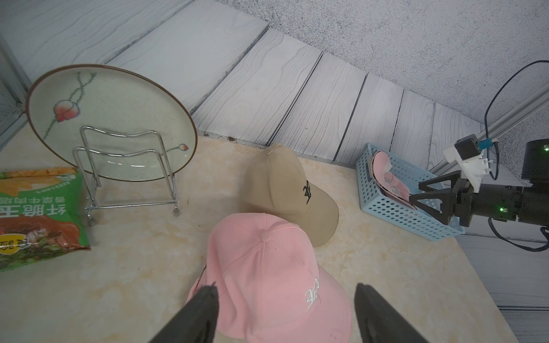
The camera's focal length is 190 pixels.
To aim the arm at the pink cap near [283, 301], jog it 0.3cm to the right and 14.4cm down.
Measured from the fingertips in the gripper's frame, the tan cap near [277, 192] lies 0.6cm to the left, 8.5cm down and 23.9cm forward.
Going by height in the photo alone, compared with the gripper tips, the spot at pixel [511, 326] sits lower.
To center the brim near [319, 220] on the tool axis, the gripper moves 8.5cm to the right and 17.7cm down.
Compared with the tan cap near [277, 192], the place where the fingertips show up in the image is lower.
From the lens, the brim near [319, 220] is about 42.7cm away.
